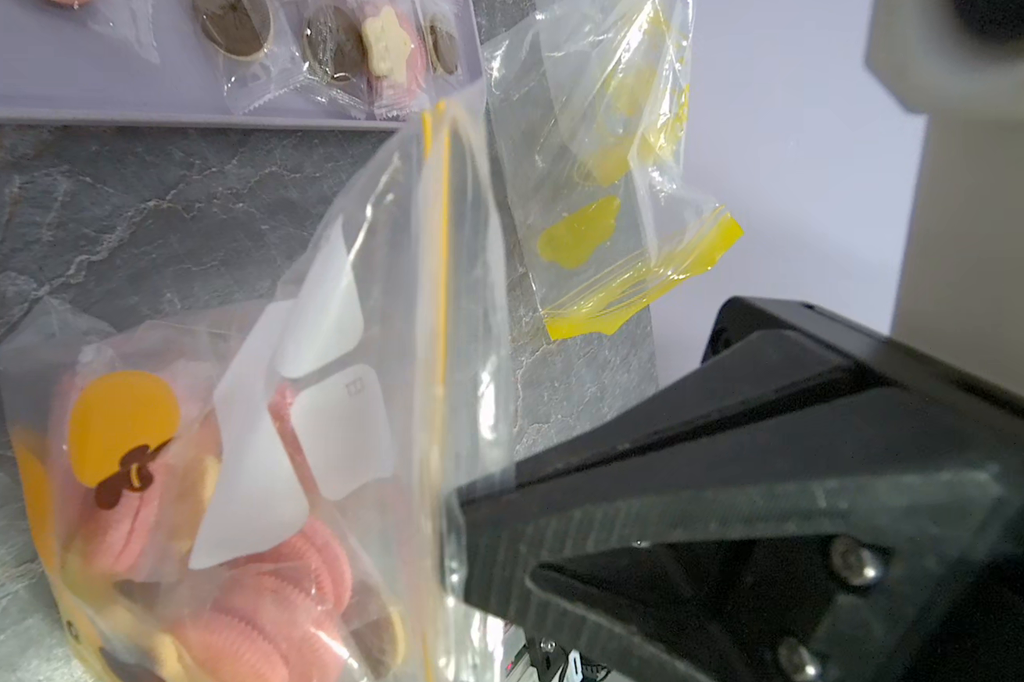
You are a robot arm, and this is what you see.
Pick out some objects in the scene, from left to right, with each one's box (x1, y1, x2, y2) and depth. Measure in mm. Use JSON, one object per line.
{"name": "brown wrapped cookie", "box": [303, 5, 366, 84], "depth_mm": 254}
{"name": "pink cookie", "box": [392, 10, 428, 98], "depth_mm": 288}
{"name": "brown wrapped cookie", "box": [424, 16, 460, 76], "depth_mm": 311}

